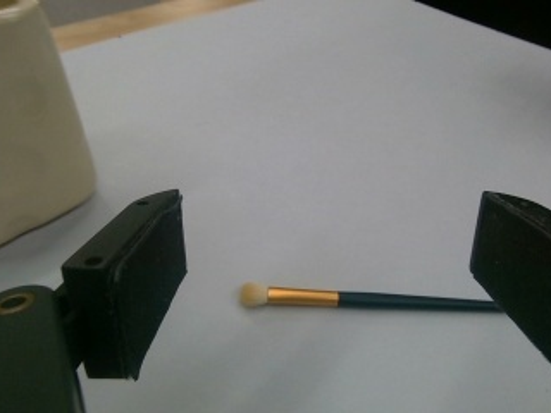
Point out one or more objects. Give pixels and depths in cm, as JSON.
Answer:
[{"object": "brush", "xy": [374, 300], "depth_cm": 19.0}]

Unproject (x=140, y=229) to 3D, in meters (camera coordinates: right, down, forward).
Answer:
(-0.028, 0.005, 0.080)

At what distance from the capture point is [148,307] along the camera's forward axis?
79 mm

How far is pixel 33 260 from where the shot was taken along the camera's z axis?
197mm

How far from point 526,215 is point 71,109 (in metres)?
0.196

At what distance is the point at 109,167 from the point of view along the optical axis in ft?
0.813

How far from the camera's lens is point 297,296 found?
0.188 metres

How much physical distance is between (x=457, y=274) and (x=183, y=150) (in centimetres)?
19.5

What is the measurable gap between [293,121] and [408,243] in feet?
0.453

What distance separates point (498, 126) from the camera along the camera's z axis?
1.068ft

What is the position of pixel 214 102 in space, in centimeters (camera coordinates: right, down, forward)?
(-5.0, -8.6, 31.1)

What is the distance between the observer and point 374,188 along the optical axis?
256 millimetres

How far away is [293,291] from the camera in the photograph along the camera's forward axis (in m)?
0.189

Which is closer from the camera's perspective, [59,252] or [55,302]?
[55,302]

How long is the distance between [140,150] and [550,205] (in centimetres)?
29.4

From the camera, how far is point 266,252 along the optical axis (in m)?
0.212

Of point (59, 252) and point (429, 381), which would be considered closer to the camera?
point (429, 381)

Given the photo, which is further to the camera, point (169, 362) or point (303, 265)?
point (303, 265)
